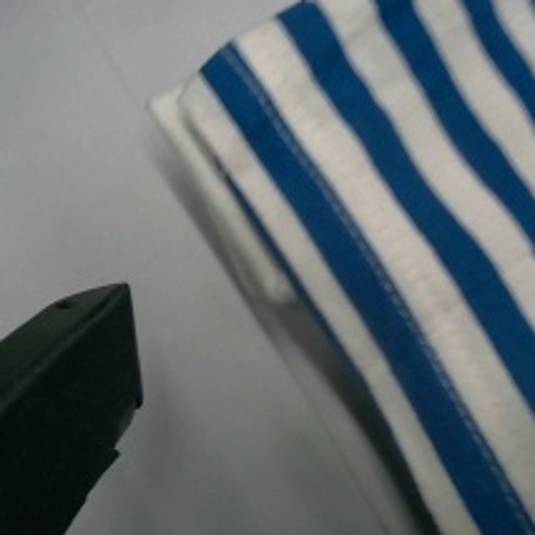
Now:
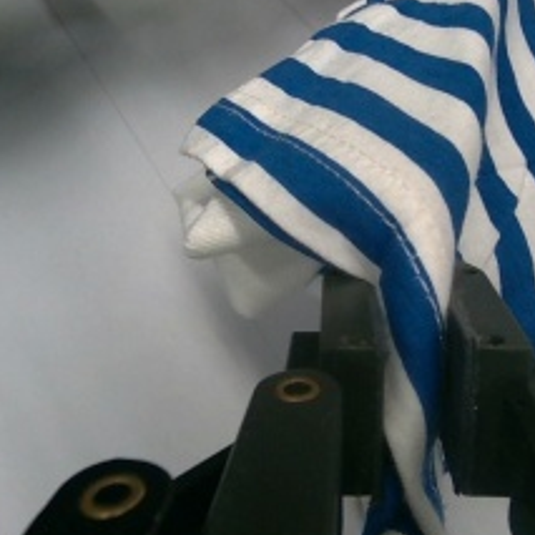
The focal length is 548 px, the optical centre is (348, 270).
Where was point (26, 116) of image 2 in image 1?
out of view
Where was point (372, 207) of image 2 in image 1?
moved
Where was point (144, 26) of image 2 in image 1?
out of view
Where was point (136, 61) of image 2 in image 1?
out of view
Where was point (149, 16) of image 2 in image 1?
out of view
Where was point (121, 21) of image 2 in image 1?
out of view
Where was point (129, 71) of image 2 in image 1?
out of view
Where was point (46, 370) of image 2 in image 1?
out of view
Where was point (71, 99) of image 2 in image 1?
out of view
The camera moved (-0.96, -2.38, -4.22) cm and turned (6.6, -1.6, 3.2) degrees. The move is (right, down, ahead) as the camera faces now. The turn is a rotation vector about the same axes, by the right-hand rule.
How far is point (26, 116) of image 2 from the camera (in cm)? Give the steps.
Same point in image 1: out of view, so can't triangulate
Depth ≈ 25.4 cm
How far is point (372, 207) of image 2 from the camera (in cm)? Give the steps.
Same point in image 1: it moved, so can't triangulate
Depth ≈ 9.0 cm
